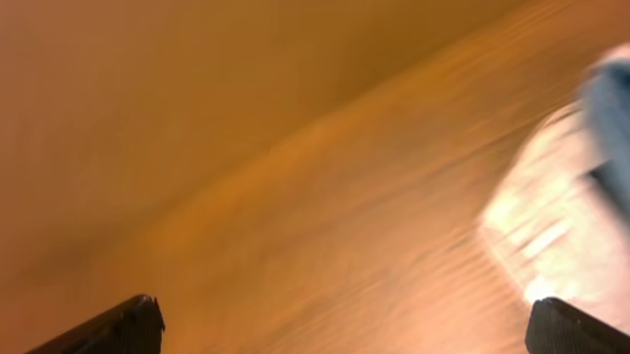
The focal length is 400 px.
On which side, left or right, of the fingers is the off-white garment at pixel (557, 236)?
Right, judging by the image.
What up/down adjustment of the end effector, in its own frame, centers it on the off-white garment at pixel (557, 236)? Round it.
The gripper should go 14 centimetres down.
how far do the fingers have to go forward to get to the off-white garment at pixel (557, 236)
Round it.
Around 24 centimetres to go.
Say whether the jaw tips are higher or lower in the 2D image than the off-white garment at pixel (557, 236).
The jaw tips are lower in the 2D image.
